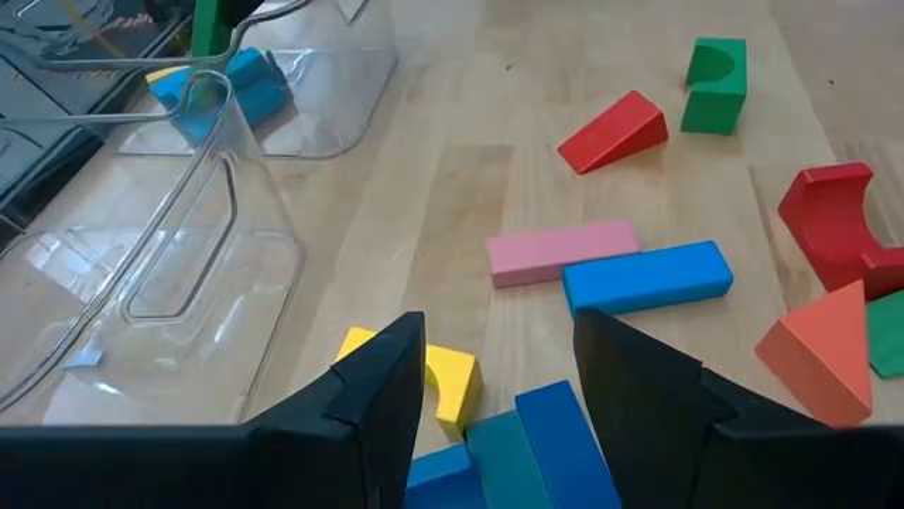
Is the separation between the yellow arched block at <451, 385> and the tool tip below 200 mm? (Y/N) Y
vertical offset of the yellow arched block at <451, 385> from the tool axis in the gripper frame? down by 53 mm
